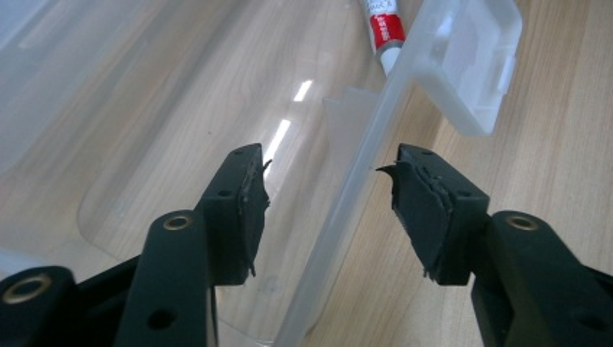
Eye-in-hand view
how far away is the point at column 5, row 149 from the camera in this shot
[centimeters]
23.9 centimeters

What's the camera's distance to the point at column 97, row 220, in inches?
8.0 inches

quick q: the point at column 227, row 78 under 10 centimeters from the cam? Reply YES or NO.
NO

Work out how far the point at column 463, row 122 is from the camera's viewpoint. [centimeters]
13.3 centimeters

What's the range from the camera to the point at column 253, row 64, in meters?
0.235 meters

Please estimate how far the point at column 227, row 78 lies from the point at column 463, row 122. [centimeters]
16.7 centimeters

